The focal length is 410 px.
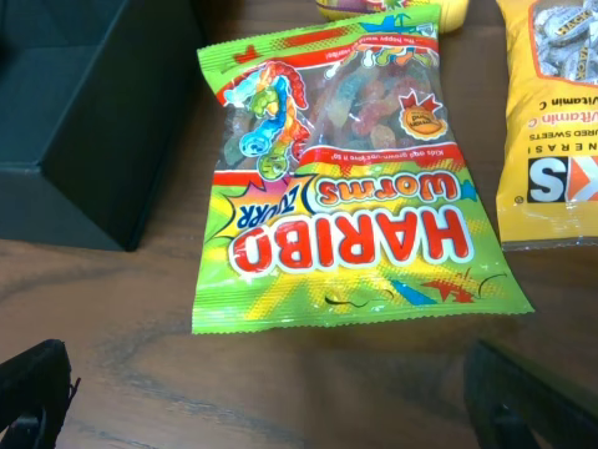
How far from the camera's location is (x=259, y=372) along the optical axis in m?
0.180

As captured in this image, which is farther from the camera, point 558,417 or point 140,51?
point 140,51

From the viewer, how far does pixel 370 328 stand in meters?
0.185

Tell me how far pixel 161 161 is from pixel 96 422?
142 mm

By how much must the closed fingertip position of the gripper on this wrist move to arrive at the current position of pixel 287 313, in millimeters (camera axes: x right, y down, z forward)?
(4, 6, 88)

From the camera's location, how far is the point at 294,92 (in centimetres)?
22.9

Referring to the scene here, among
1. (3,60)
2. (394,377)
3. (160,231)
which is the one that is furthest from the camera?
(3,60)

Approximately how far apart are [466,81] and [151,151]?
0.192 m

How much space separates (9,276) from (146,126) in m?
0.117

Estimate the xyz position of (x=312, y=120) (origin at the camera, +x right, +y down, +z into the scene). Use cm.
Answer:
(0.7, -5.7, 22.2)

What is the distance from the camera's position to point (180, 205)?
0.750ft

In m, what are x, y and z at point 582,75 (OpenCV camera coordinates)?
(0.136, -0.072, 0.206)

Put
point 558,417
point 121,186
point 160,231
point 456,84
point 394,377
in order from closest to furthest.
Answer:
point 558,417, point 394,377, point 121,186, point 160,231, point 456,84

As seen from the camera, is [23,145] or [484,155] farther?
[23,145]

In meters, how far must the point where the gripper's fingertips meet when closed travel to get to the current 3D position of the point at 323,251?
0.098

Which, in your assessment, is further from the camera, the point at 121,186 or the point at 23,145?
the point at 23,145

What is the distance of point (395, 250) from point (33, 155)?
9.63 inches

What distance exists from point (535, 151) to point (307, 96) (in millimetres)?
116

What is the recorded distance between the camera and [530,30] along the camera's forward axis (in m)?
0.229

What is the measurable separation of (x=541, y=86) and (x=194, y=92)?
0.663 feet

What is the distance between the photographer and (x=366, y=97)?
22.2 centimetres

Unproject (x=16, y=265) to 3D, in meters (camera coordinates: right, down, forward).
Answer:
(-0.164, 0.024, 0.219)

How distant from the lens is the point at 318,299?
18.3cm

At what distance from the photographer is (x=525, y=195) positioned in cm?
19.7

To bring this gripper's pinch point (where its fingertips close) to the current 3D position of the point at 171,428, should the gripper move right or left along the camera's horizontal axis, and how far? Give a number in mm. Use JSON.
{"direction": "left", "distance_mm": 46}

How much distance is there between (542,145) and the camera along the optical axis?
0.648 ft

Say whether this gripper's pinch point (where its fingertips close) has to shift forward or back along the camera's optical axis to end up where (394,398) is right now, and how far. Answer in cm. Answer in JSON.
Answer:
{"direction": "forward", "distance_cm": 7.6}
